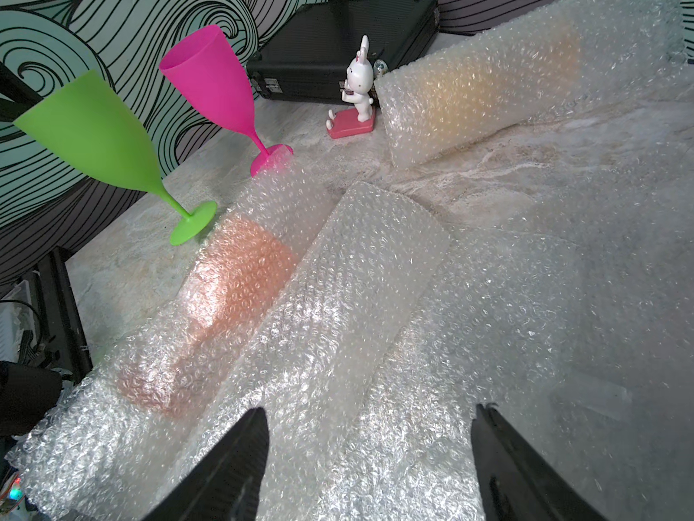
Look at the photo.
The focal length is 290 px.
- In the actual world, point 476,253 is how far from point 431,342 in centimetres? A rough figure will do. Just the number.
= 9
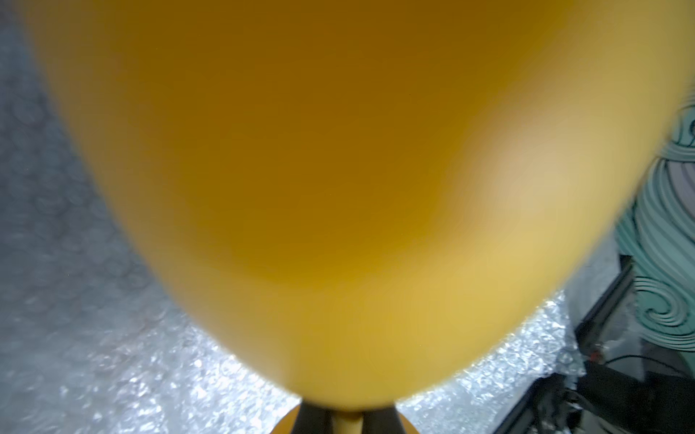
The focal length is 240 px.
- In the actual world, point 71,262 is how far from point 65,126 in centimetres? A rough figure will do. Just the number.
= 6
